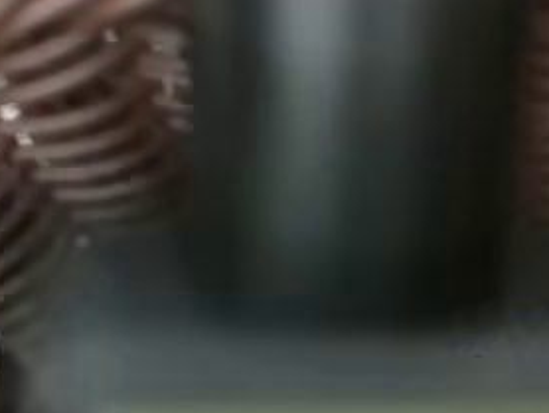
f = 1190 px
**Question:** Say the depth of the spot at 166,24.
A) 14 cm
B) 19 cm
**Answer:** A

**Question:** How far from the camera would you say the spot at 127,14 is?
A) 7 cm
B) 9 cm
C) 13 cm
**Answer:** C

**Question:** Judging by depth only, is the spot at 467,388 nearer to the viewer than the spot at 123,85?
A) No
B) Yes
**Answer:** B

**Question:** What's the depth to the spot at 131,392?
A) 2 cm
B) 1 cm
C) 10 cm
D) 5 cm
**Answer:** C

